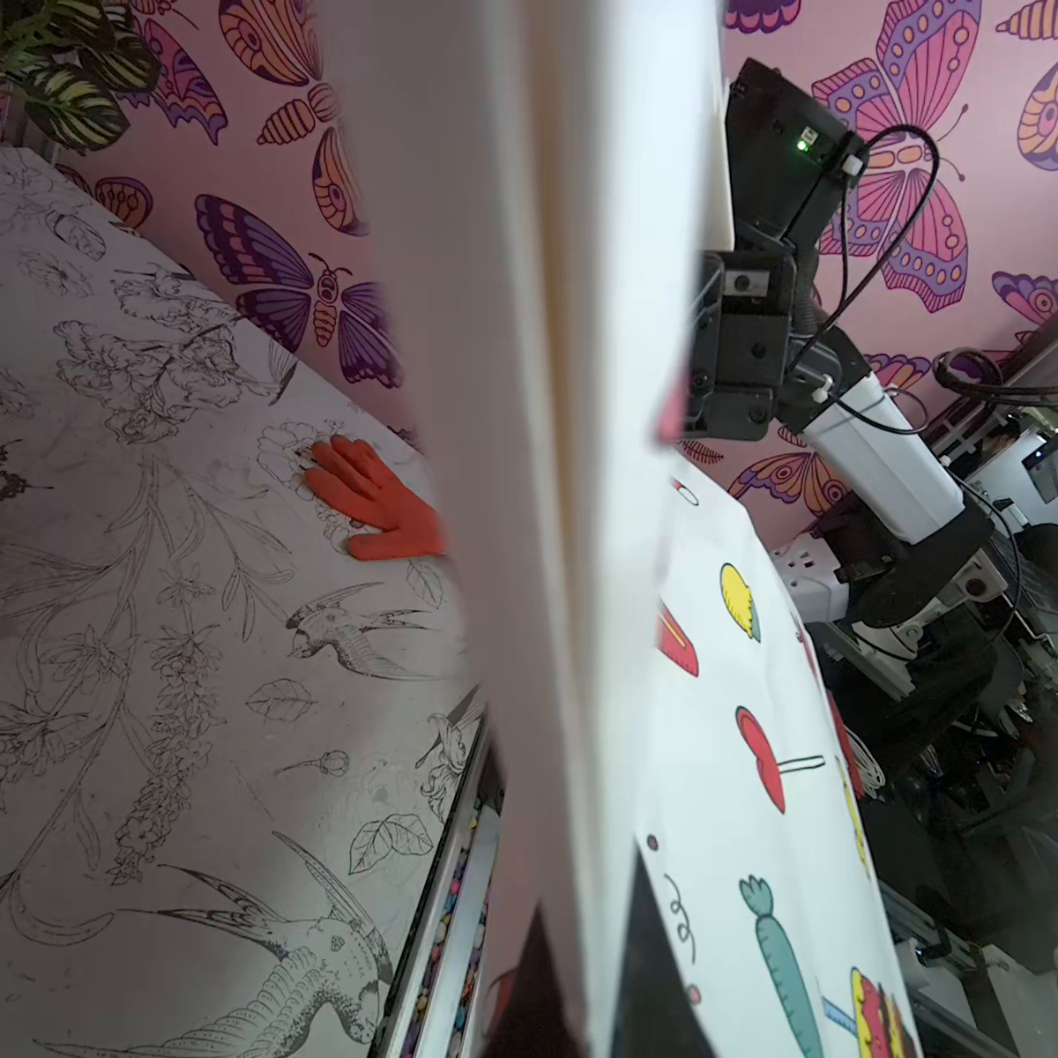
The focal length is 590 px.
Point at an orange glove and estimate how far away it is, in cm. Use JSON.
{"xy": [354, 482], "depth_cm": 62.0}
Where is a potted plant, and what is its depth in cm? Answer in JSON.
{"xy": [55, 38], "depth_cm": 38.2}
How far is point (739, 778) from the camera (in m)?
0.159
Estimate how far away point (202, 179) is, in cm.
67.2
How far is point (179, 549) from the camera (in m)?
0.468
